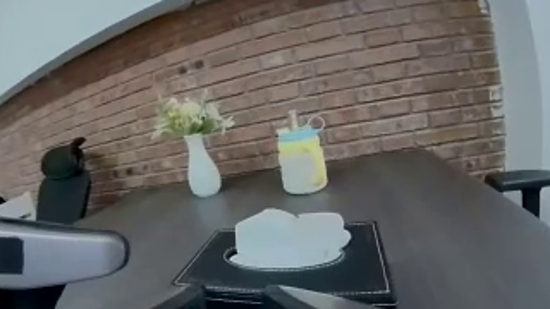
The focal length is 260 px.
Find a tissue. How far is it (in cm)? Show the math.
Pixel: (270, 239)
Edges: (236, 239), (349, 239)
Apparent size = 349 - 236 = 113 px
True size ≈ 12.1 cm
Distance from the camera = focal length × true size / apparent size = 260 × 12.1 / 113 = 27.8 cm
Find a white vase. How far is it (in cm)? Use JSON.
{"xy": [205, 181], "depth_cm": 79.9}
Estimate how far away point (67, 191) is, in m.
0.92
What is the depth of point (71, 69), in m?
1.06
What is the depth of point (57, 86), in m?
1.11
